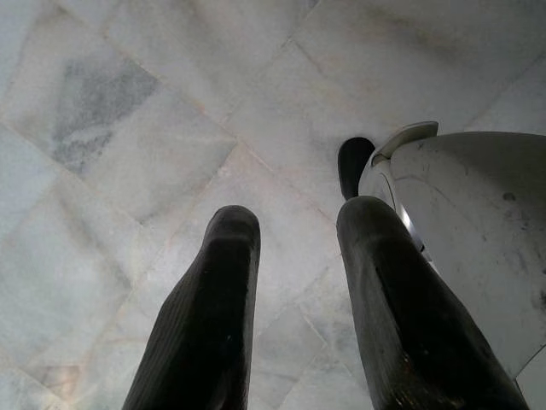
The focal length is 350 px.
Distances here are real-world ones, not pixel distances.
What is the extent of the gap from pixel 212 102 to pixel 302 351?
49.6 cm

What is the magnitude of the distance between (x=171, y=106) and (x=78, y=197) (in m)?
0.26

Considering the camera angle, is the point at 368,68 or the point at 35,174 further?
the point at 35,174

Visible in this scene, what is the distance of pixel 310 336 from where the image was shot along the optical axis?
0.66 metres

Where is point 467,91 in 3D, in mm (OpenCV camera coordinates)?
(320, -184, 573)

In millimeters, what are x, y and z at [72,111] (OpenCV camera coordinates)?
(-379, -172, 654)

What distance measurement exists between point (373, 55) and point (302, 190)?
25.6 cm

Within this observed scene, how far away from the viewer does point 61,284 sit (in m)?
0.71

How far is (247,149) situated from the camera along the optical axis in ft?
2.04

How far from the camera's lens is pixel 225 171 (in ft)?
2.08

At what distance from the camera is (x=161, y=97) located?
628mm

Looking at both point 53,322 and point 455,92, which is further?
point 53,322

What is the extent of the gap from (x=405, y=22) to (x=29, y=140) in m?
0.72

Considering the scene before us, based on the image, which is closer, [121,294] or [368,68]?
[368,68]

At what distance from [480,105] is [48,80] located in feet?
2.54

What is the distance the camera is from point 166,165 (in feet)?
2.12

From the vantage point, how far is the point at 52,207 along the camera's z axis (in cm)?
69.1

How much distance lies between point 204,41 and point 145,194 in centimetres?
29.6

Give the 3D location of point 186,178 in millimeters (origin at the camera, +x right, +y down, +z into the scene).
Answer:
(-162, -46, 644)

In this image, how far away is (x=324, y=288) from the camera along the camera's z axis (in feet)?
2.12

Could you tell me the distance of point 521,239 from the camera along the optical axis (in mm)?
119
